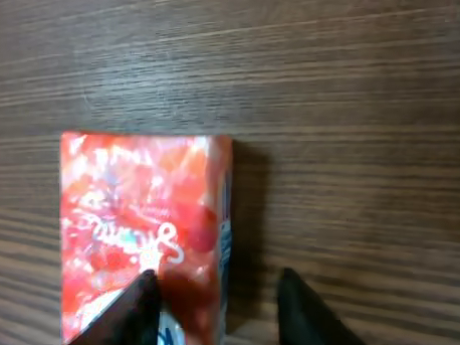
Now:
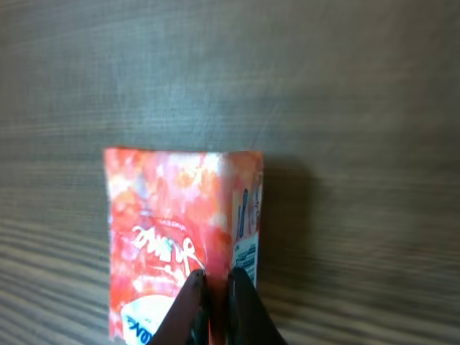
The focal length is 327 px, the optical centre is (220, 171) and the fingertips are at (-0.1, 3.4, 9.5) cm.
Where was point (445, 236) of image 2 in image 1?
[423, 188]
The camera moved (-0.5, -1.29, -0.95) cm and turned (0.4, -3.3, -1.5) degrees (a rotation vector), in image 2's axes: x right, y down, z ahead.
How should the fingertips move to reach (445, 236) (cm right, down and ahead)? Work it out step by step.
Match in image 1: (423, 188)
Lens distortion: small
Corrected for the turn = (423, 188) rotated by (-0.4, 3.3, 1.5) degrees = (450, 197)
Parallax in y = 197 - 236 = -39 px
Pixels from centre = 197 - 171 = 26 px
Depth = (focal length * move down - pixels from centre * move ahead) / parallax = (327 * (-1.29) - 26 * (-0.95)) / (-39) = (-421.83 - (-24.7)) / (-39) = -397.13 / (-39) = 10.2 cm
Right of the camera = (x - centre x) * depth / focal length = (445 - 220) * 10.2 / 327 = 7.0 cm
Down from the camera = (y - centre y) * depth / focal length = (236 - 171) * 10.2 / 327 = 2.0 cm
Offset = (right, down, depth) - fingertips = (7.0, 2.0, 10.2) - (-0.1, 3.4, 9.5) = (7.1, -1.4, 0.7) cm
Is that point where the fingertips would close? no
